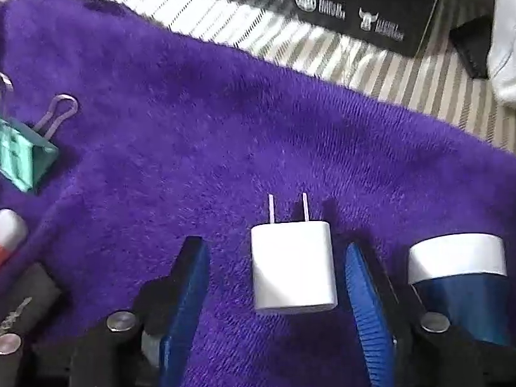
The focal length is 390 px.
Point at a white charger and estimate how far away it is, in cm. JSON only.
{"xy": [293, 256], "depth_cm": 12.2}
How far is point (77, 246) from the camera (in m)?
0.148
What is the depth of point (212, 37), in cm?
21.3
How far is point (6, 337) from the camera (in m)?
0.063
